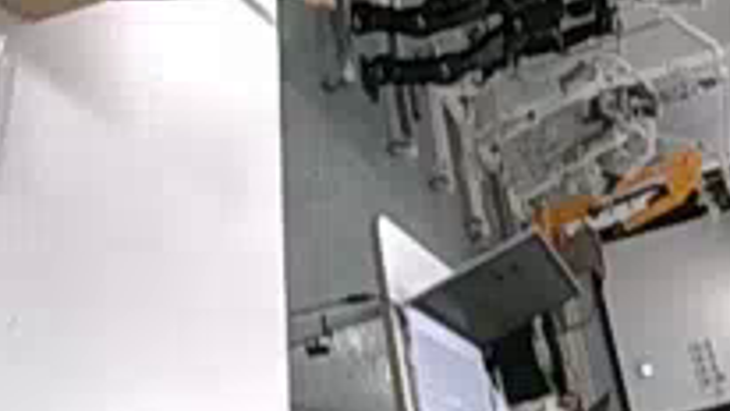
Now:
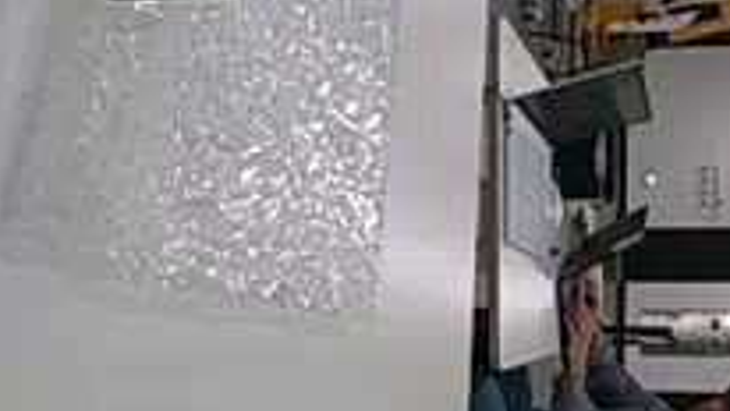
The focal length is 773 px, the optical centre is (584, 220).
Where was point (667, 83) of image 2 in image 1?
[635, 269]
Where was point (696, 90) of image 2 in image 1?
[666, 271]
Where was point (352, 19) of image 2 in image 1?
out of view
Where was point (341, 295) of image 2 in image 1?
out of view
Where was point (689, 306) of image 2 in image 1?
out of view
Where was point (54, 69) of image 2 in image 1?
out of view
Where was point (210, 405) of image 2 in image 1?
out of view
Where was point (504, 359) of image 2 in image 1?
out of view
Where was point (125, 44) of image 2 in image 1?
out of view
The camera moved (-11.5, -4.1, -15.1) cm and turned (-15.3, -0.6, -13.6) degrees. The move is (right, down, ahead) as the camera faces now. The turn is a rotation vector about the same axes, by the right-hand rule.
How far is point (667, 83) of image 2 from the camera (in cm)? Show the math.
Match in image 1: (635, 269)
Lens distortion: small
Corrected for the turn = (635, 269) rotated by (15.3, 0.6, 13.6) degrees = (656, 74)
Parallax in x = 656 - 667 = -11 px
Pixels from centre = 656 - 584 = 72 px
Depth = (focal length * move right - pixels from centre * move ahead) / parallax = (773 * (-11.5) - 72 * (-15.1)) / (-11) = (-8889.5 - (-1087.2)) / (-11) = -7802.3 / (-11) = 709.3 cm
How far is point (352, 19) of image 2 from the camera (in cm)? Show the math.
Match in image 1: out of view, so can't triangulate
Estimated depth ~ 39.2 cm
